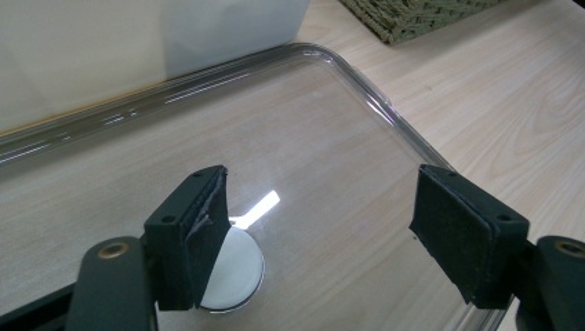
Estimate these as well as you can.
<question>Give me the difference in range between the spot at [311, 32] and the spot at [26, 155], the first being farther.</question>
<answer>Roughly 10cm.</answer>
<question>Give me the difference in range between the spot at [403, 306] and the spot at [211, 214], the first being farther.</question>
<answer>Roughly 6cm.</answer>
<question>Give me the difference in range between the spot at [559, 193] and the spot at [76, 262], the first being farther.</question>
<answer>Roughly 10cm.</answer>
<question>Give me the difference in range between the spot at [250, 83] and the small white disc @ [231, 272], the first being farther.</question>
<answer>Roughly 6cm.</answer>
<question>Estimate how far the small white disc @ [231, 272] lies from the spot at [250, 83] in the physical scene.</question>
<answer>My estimate is 12cm.</answer>
